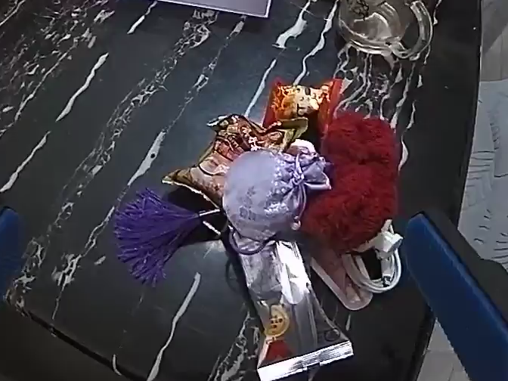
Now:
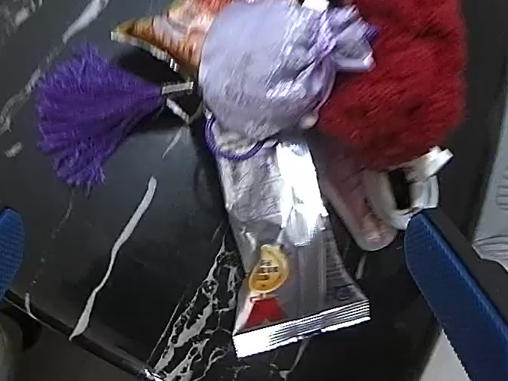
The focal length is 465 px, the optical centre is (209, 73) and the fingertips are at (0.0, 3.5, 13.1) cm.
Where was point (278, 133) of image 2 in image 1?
[276, 235]
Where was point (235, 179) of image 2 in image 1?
[251, 267]
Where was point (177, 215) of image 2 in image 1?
[216, 296]
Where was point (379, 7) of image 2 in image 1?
[336, 146]
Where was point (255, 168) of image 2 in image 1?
[263, 259]
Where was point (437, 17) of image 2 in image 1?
[374, 148]
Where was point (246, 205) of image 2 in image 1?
[259, 283]
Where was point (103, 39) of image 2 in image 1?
[156, 184]
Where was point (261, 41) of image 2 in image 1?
[260, 178]
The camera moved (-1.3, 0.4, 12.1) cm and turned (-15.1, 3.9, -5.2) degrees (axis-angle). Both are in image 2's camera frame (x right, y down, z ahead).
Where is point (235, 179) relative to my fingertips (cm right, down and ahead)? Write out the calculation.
Same point in image 1: (251, 267)
Lens distortion: too large to triangulate
Estimated depth: about 21.0 cm
Right of the camera = (x - centre x) * depth / focal length = (235 - 209) * 21.0 / 465 = 1.2 cm
Down from the camera = (y - centre y) * depth / focal length = (179 - 73) * 21.0 / 465 = 4.8 cm
From the fingertips = (right, down, depth) - fingertips = (1.2, 4.8, 21.0) - (0.0, 3.5, 13.1) = (1.2, 1.3, 7.9) cm
Between the fingers? no
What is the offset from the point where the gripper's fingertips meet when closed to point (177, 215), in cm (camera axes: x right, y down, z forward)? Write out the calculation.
Same point in image 1: (216, 296)
Lens distortion: too large to triangulate
Estimated depth: about 22.7 cm
Right of the camera: about -1.6 cm
Down from the camera: about 7.2 cm
From the fingertips = (right, down, depth) - fingertips = (-1.6, 7.2, 22.7) - (0.0, 3.5, 13.1) = (-1.6, 3.7, 9.6) cm
Between the fingers? no
